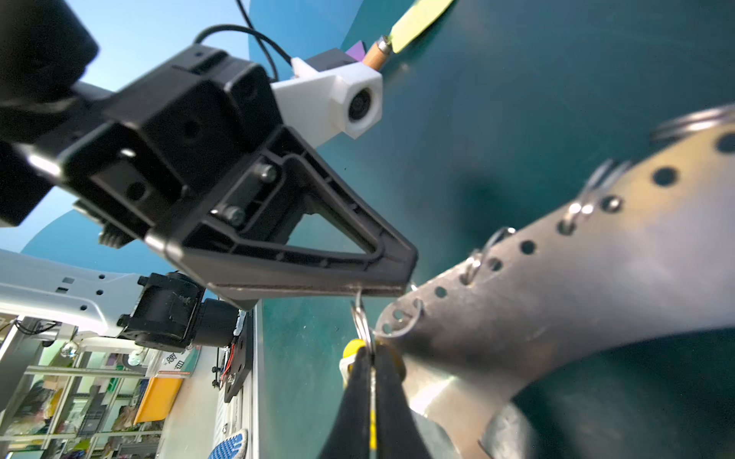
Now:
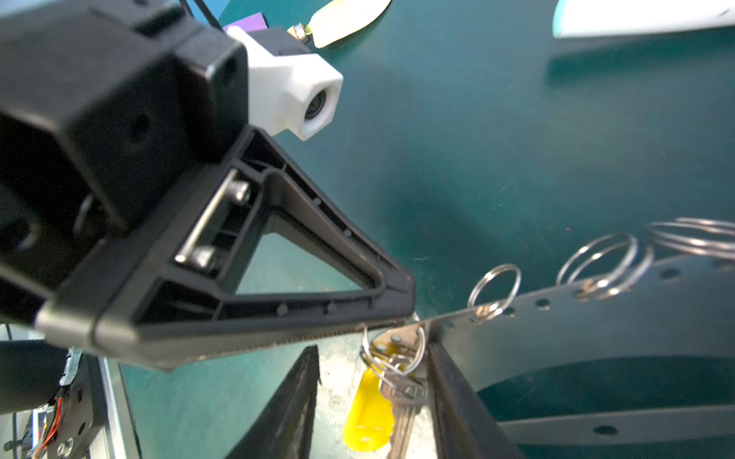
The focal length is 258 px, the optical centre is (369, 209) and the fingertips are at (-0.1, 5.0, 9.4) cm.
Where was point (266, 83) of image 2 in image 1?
[312, 94]
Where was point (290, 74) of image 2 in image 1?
[333, 83]
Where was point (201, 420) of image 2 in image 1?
[295, 382]
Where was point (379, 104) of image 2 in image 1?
[450, 90]
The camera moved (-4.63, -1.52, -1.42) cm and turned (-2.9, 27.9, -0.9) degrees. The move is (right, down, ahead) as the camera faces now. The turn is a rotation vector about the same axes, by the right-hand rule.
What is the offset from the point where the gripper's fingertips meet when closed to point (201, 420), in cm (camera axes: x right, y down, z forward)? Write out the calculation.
In image 1: (295, 382)
Lens distortion: small
Without the rotation = (295, 382) rotated by (2.9, -27.9, 0.9) degrees = (124, 413)
Disparity in x = 124 − 201 = -77 px
Pixels from centre = 124 − 369 = -245 px
Depth = (focal length × move right − pixels from centre × move ahead) ÷ disparity = (258 × (-4.63) − (-245) × (-1.42)) ÷ (-77) = (-1194.54 − 347.9) ÷ (-77) = -1542.44 ÷ (-77) = 20.0 cm
Right of the camera ≈ -13.0 cm
Down from the camera ≈ 15.3 cm
Offset = (right, down, depth) − fingertips = (-13.0, 15.3, 20.0) − (-0.1, 5.0, 9.4) = (-12.9, 10.3, 10.6) cm
Would closing now pinch that exact spot? no
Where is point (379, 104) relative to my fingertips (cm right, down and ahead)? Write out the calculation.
In image 1: (450, 90)
Lens distortion: small
Without the rotation = (450, 90) rotated by (2.9, -27.9, 0.9) degrees = (324, 78)
Disparity in x = 324 − 379 = -55 px
Pixels from centre = 324 − 369 = -45 px
Depth = (focal length × move right − pixels from centre × move ahead) ÷ disparity = (258 × (-4.63) − (-45) × (-1.42)) ÷ (-55) = (-1194.54 − 63.9) ÷ (-55) = -1258.44 ÷ (-55) = 22.9 cm
Right of the camera ≈ 0.8 cm
Down from the camera ≈ -8.7 cm
Offset = (right, down, depth) − fingertips = (0.8, -8.7, 22.9) − (-0.1, 5.0, 9.4) = (0.9, -13.7, 13.5) cm
Would closing now pinch that exact spot? no
